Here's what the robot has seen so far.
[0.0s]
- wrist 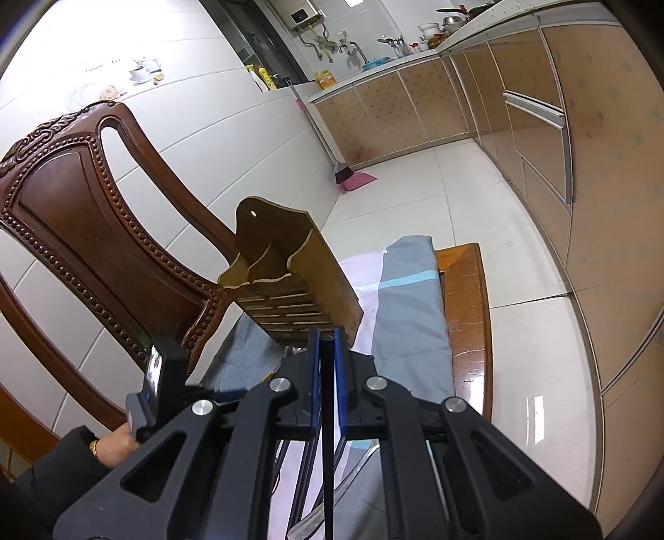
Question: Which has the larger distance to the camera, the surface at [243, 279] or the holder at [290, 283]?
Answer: I think the surface at [243, 279].

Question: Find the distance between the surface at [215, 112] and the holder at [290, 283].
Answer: Approximately 1.168 metres.

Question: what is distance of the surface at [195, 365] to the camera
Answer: I'd say 0.345 metres.

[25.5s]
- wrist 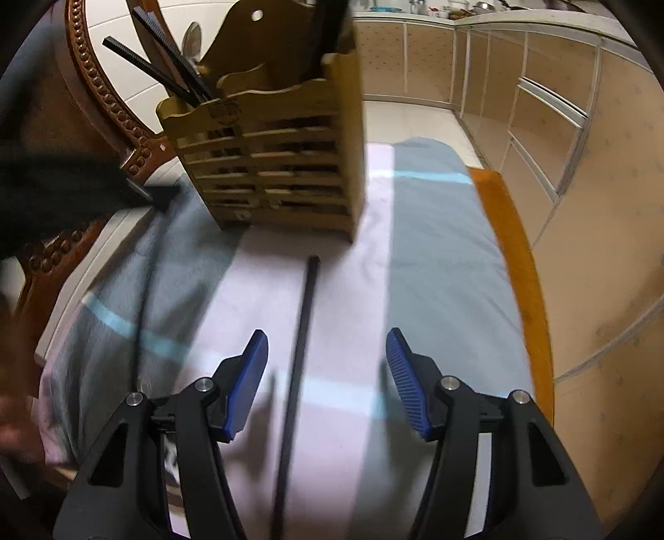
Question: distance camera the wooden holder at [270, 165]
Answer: About 0.164 metres.

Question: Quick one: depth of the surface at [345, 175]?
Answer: Its depth is about 0.154 metres.

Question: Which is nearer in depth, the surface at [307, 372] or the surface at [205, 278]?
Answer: The surface at [307, 372], I think.

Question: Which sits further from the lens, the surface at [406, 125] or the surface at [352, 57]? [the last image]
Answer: It's the surface at [406, 125].

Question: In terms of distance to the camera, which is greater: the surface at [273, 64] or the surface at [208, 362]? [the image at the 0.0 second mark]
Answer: I'd go with the surface at [273, 64].

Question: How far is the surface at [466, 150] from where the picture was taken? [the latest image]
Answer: Estimated at 1.134 metres.

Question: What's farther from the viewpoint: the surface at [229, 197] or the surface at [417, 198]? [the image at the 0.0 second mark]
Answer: The surface at [417, 198] is farther.

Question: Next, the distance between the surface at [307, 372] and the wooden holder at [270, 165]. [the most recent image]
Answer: roughly 0.137 metres

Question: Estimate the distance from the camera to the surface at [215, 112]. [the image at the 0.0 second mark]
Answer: The camera is 0.975 metres from the surface at [215, 112].

